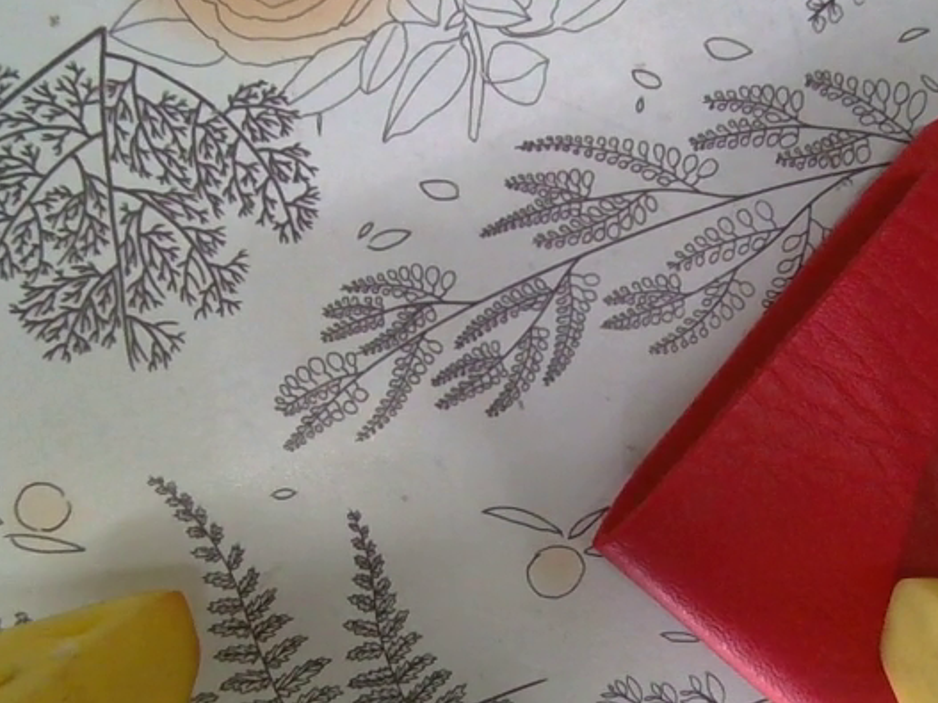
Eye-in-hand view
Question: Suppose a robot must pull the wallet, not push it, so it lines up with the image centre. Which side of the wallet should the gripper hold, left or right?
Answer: Left.

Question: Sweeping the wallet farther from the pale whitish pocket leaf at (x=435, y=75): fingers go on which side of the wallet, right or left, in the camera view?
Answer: Left.

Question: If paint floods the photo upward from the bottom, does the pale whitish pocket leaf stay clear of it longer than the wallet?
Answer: Yes.

